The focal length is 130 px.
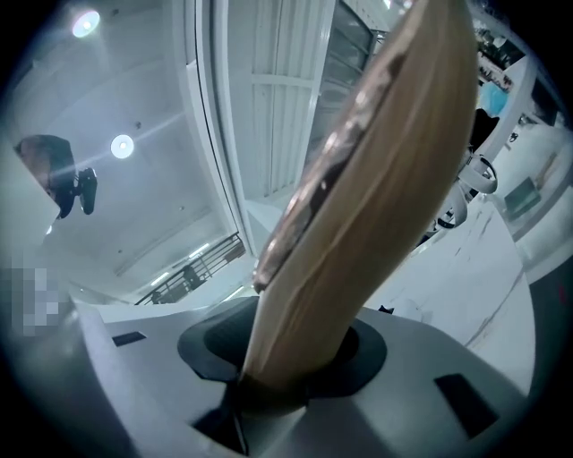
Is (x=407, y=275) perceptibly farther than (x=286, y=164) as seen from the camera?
No

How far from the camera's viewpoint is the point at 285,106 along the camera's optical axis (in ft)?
5.01

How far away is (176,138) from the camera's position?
2.46 m

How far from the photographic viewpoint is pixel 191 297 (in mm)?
3008

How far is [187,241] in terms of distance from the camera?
5056 millimetres

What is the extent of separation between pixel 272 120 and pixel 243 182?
965 mm

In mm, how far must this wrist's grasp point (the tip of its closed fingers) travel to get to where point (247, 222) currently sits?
2438

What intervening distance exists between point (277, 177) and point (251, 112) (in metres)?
1.40

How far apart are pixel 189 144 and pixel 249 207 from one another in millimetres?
2937

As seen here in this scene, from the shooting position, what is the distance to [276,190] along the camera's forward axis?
275.8 cm

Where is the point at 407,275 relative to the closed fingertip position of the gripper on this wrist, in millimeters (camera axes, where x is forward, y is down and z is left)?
(270, 115, -448)

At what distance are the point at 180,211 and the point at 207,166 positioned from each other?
193.2 cm

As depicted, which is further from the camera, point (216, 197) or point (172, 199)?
point (216, 197)

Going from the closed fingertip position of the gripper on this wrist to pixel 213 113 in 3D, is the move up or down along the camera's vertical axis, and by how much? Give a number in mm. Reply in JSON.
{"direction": "up", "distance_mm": 1255}

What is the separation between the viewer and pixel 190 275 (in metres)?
3.53

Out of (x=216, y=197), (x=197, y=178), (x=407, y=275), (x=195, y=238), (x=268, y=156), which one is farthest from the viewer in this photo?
(x=195, y=238)

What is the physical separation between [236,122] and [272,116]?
0.72 m

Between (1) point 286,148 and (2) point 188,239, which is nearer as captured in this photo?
(1) point 286,148

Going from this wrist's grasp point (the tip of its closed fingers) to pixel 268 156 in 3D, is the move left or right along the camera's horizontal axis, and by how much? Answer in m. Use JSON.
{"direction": "left", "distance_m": 0.267}

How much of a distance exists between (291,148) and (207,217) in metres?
4.59

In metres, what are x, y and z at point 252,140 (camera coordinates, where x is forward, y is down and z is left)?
(1.366, -1.003, 0.382)

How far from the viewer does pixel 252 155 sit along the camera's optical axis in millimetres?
1502

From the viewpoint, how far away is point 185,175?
11.159 ft

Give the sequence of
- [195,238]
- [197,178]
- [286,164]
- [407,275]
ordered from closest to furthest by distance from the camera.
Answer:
[407,275] → [286,164] → [197,178] → [195,238]

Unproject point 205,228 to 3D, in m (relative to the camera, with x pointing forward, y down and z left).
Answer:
(5.416, -0.002, 3.492)

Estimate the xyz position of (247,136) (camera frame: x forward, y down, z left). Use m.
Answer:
(1.288, -1.011, 0.415)

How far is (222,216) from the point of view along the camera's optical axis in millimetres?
5297
